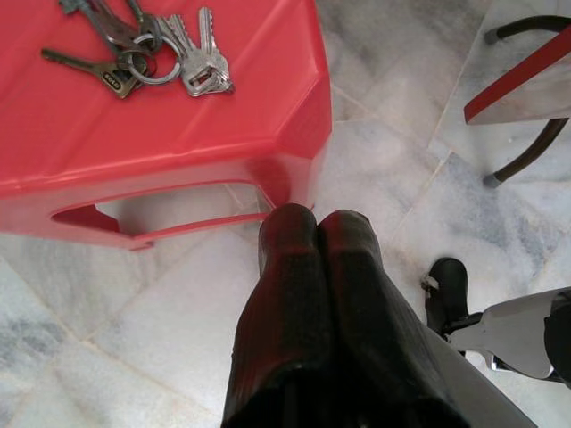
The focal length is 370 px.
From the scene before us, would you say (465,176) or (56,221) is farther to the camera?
(465,176)

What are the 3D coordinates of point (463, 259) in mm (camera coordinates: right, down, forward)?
(320, 87, 661)

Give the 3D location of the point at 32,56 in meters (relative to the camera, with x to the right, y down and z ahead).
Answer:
(-0.141, -0.086, 0.199)

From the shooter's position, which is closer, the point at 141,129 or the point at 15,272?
the point at 141,129

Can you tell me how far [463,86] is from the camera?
0.676m

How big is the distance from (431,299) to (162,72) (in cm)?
57.9

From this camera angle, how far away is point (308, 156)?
24.0 cm

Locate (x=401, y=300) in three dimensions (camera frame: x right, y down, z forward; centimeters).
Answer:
(2.2, 1.7, 6.9)

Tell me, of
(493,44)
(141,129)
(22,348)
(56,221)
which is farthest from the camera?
(493,44)

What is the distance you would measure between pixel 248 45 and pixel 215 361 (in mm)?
559

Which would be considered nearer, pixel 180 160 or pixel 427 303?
pixel 180 160

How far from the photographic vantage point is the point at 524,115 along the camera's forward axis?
14.83 inches

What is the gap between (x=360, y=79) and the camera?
66.5 cm

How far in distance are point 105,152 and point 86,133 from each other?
0.048 feet

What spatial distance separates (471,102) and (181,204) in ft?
1.537

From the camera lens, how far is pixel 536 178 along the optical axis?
67.4 centimetres

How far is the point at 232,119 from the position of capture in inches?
8.03

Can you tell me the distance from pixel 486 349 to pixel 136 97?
47.4cm

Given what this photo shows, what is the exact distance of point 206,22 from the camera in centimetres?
19.9

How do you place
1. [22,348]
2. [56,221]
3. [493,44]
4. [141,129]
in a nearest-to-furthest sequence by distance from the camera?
1. [141,129]
2. [56,221]
3. [22,348]
4. [493,44]

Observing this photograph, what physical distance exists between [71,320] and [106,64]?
0.569m

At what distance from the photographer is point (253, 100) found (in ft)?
0.676

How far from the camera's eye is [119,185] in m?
0.214
